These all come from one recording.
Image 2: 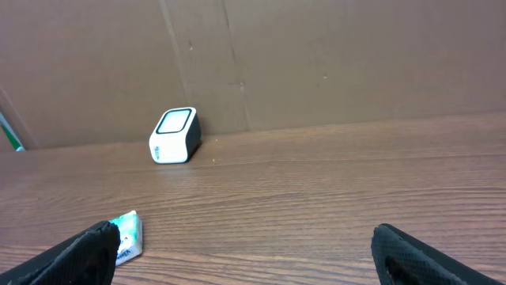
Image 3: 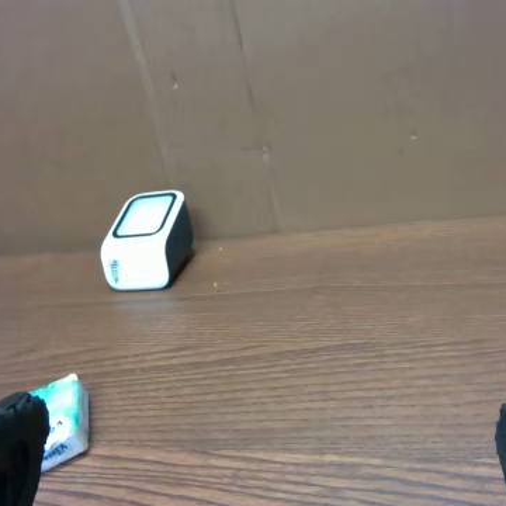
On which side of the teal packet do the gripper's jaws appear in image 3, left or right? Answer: right
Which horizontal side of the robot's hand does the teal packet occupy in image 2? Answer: left
